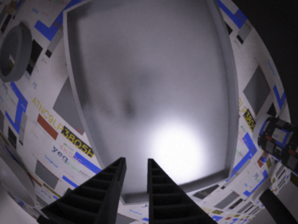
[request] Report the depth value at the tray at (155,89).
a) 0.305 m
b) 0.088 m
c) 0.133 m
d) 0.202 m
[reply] c) 0.133 m
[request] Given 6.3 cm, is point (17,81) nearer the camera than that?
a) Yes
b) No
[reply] b) No
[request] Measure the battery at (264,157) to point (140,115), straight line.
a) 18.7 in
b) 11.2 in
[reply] b) 11.2 in
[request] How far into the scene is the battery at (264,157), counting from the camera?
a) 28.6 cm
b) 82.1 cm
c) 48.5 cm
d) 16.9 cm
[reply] d) 16.9 cm
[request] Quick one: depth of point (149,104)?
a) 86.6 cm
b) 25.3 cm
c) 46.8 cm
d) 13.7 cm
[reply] d) 13.7 cm
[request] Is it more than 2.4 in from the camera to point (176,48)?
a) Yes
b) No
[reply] a) Yes
